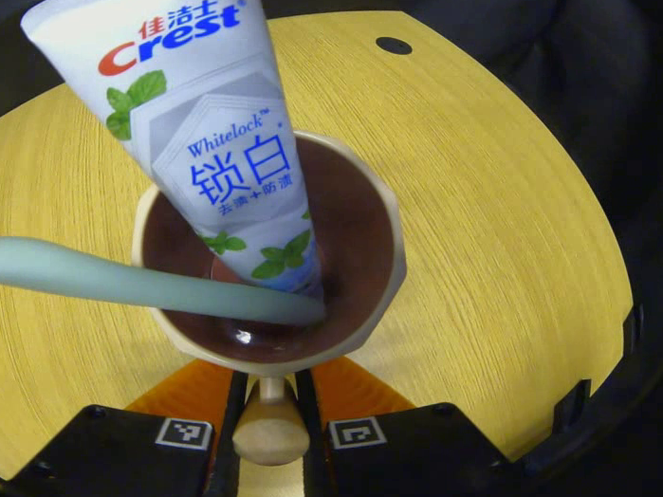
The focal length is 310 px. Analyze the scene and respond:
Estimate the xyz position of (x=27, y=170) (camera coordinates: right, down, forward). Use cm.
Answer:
(-41.2, -11.3, 24.3)

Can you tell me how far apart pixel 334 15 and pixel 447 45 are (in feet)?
0.71

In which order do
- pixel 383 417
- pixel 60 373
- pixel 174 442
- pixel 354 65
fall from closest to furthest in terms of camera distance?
pixel 174 442
pixel 383 417
pixel 60 373
pixel 354 65

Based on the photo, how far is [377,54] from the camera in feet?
1.22

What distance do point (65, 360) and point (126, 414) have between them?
0.25 m

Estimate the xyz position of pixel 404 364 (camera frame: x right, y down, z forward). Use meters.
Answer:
(0.071, 0.120, 0.255)

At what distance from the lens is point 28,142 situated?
249 millimetres

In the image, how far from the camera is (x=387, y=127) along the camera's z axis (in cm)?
32.8

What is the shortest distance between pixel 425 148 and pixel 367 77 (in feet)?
0.47

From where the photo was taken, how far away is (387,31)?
0.39 meters

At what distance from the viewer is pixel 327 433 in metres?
0.08

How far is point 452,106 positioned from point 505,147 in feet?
0.32

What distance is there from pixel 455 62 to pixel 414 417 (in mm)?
557

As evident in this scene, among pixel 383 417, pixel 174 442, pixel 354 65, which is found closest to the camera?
pixel 174 442

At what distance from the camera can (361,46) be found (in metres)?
0.37

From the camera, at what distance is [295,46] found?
354 mm

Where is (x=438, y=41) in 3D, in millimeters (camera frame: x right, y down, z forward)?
(225, -415, 410)

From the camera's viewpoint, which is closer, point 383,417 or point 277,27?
point 383,417

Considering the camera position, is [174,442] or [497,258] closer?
[174,442]

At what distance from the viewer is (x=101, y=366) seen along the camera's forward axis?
0.21 m

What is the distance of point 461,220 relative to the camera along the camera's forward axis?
0.31 meters

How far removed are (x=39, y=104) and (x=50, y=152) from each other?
15.0cm

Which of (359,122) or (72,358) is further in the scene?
(359,122)
